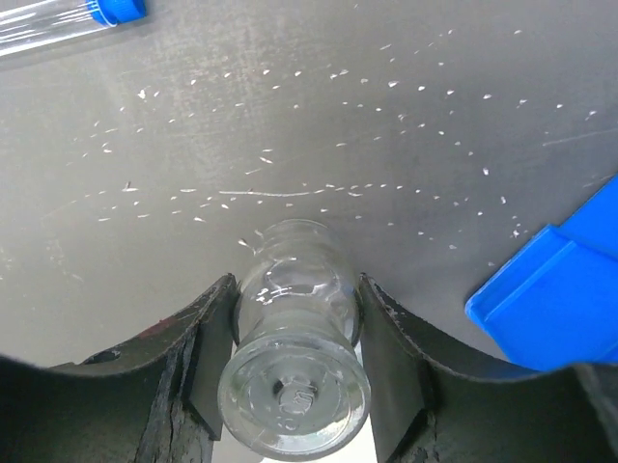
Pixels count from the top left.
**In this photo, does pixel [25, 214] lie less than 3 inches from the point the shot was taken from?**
No.

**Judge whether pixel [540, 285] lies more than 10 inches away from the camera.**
No.

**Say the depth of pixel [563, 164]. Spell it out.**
Six inches.

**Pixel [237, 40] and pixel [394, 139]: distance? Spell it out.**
Three inches.

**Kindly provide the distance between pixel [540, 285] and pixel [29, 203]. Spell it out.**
Nine inches.

